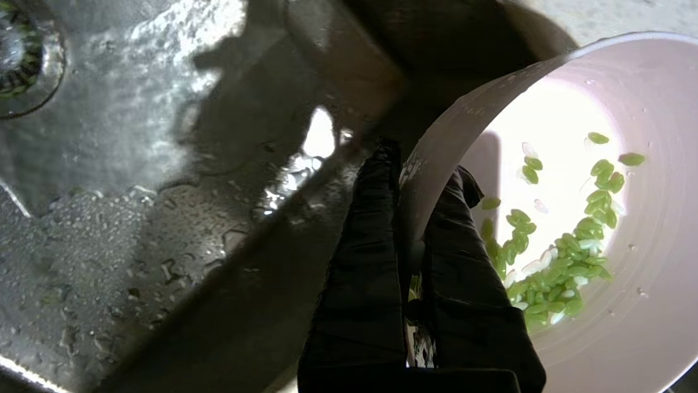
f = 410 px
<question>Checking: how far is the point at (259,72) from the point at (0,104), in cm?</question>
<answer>I get 20.8 centimeters.</answer>
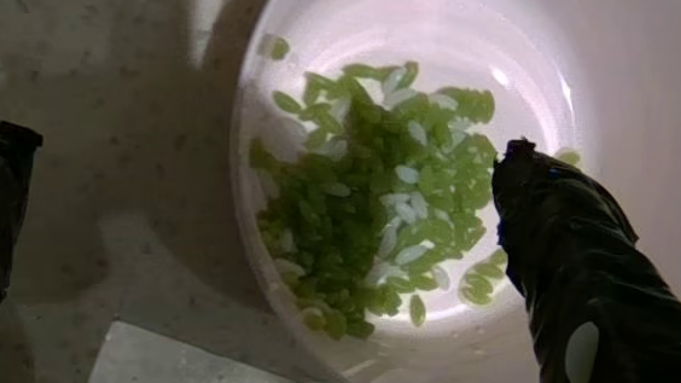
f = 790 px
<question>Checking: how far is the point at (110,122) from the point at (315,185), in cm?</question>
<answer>I get 5.7 centimeters.</answer>
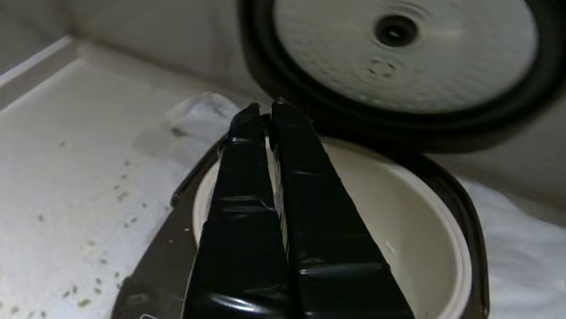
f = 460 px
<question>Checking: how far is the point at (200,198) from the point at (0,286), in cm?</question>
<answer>I get 26.2 centimeters.</answer>
